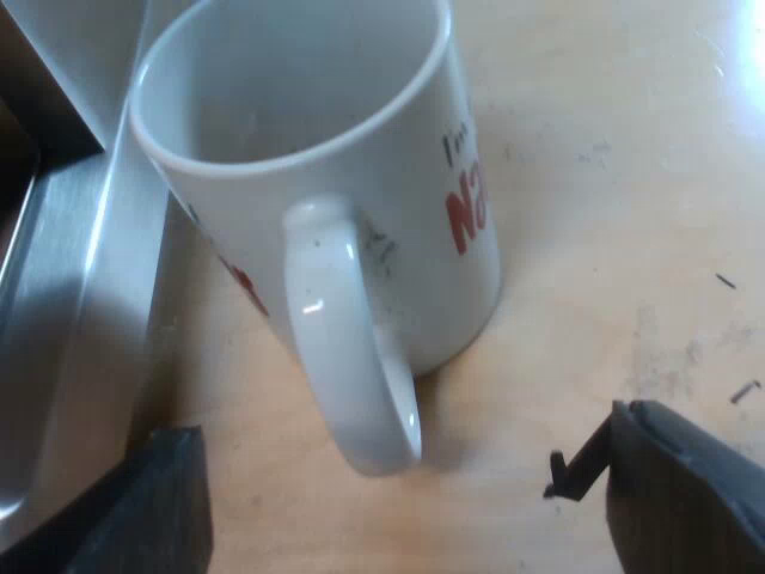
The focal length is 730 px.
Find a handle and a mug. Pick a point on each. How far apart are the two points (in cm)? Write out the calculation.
Handle: pixel (347, 347), depth ≈ 14.7 cm
Mug: pixel (357, 179), depth ≈ 16.0 cm
Difference across the image ≈ 3.6 cm
Depth difference = 16.0 − 14.7 = 1.3 cm
Total distance = √(difference across the image² + depth difference²) = √(3.6² + 1.3²) = 3.8 cm
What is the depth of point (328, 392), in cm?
15.1
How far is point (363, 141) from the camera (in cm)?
15.5
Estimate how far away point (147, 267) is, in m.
0.24
